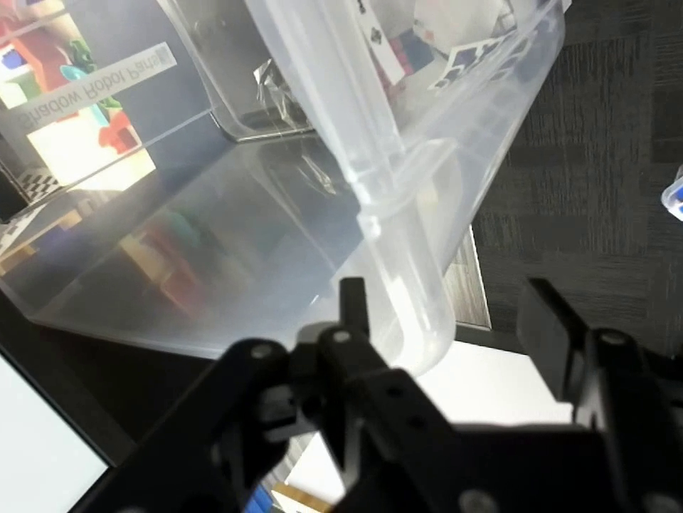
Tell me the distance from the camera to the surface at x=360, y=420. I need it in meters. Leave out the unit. 0.10
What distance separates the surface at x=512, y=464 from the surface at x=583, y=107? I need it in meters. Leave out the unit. 1.44
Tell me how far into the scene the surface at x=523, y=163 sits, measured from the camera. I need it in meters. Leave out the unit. 1.51
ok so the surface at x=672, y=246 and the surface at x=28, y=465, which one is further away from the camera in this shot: surface at x=672, y=246
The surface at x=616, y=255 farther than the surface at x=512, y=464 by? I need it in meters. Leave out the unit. 1.45
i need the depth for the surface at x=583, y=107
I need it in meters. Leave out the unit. 1.33
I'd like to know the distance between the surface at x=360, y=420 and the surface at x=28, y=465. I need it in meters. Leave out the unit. 0.26
